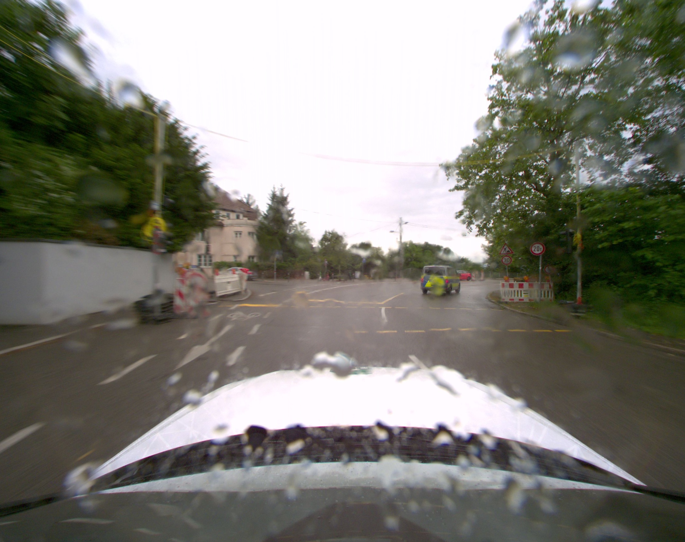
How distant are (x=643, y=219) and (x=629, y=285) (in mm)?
2163

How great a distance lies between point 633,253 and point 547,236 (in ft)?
10.6

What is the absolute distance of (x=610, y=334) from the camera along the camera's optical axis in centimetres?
615

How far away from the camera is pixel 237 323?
23.7ft

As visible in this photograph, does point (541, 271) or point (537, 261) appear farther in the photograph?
point (537, 261)

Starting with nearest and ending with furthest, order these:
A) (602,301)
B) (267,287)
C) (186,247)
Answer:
(602,301) < (186,247) < (267,287)

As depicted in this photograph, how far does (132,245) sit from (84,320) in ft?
11.3

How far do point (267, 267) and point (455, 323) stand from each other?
27752mm

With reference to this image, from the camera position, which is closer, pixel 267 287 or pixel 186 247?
pixel 186 247

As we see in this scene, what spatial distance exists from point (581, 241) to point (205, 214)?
1680 cm

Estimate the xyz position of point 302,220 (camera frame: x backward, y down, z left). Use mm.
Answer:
(-56859, -10787, 9951)

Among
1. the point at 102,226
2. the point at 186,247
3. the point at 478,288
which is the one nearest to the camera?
the point at 102,226

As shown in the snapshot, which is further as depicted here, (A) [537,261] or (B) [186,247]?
(A) [537,261]

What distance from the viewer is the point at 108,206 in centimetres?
868

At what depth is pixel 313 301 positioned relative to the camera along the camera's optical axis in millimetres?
12171

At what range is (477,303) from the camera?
13.1 meters

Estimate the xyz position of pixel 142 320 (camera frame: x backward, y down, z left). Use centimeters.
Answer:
(-695, 136, 555)

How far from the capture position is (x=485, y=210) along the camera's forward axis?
50.7 feet

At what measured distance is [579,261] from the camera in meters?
10.1

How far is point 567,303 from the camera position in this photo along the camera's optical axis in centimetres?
926

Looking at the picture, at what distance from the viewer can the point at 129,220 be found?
368 inches

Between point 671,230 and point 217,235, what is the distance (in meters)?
37.2

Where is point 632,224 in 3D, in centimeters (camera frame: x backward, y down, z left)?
(-738, -128, -821)
